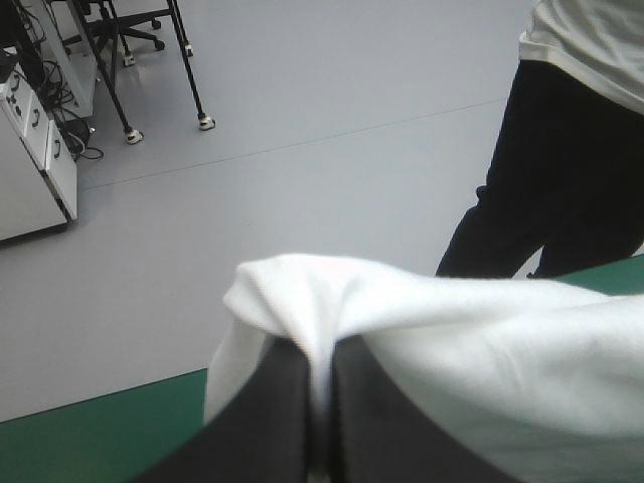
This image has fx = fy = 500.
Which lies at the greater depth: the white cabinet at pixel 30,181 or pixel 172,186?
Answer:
Pixel 172,186
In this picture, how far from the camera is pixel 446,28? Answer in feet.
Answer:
10.2 ft
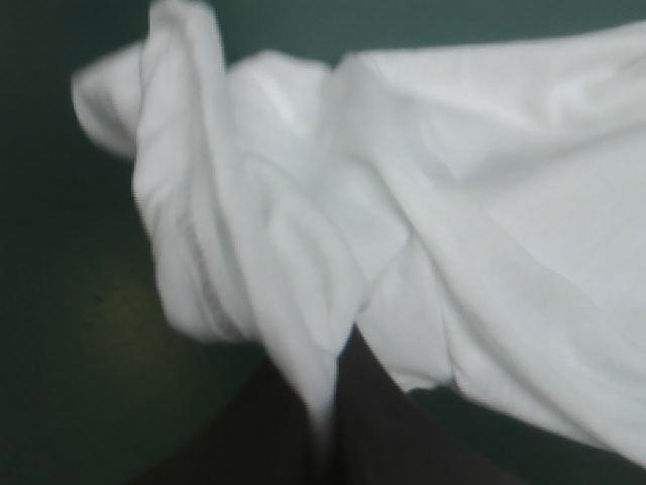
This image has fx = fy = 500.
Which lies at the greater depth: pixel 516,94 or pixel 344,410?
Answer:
Pixel 516,94
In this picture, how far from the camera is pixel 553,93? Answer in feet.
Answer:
0.7 ft
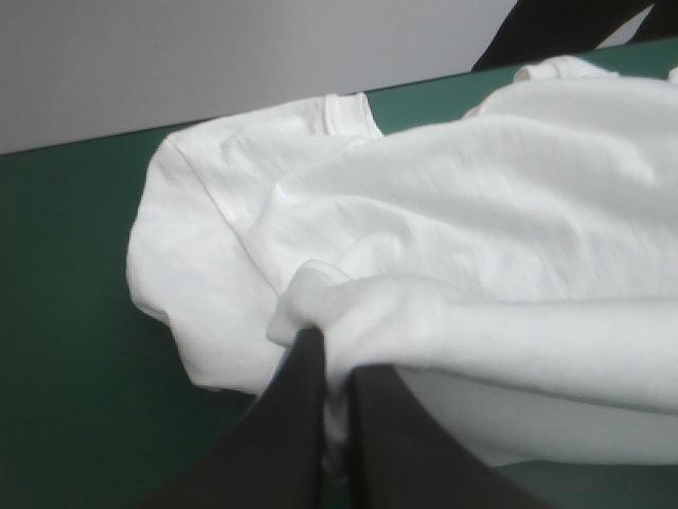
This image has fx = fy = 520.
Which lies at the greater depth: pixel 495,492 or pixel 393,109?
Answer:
Pixel 393,109
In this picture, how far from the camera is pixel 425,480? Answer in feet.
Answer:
0.2 ft
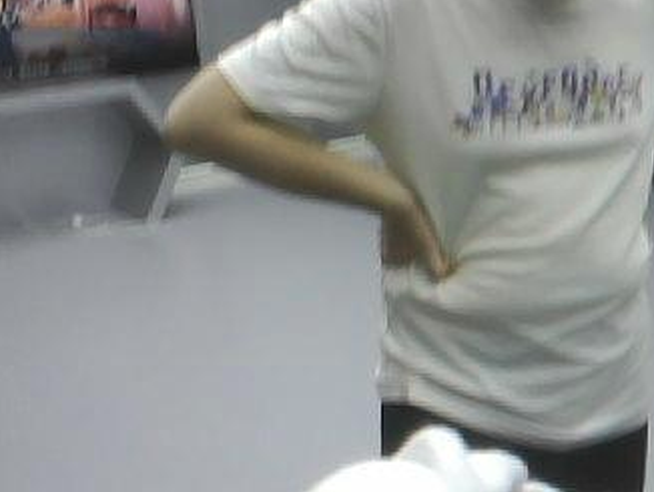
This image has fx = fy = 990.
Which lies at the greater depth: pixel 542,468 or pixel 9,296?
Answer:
Pixel 9,296
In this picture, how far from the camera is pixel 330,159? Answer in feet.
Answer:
3.6 ft
